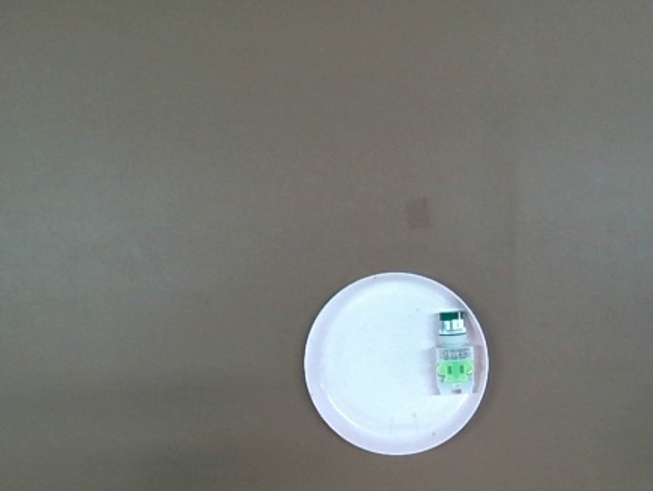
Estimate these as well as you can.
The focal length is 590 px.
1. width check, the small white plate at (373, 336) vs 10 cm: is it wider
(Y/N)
Y
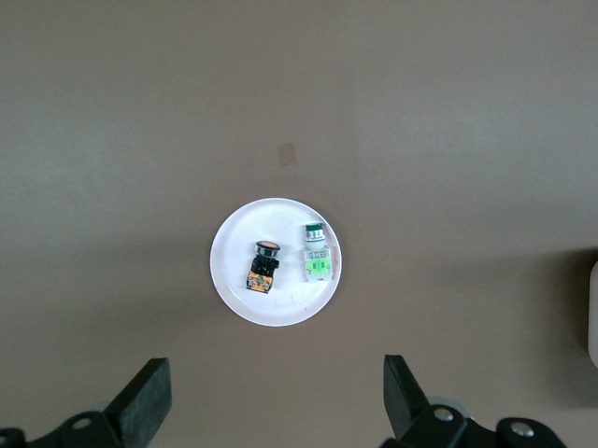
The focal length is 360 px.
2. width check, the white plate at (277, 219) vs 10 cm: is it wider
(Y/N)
Y
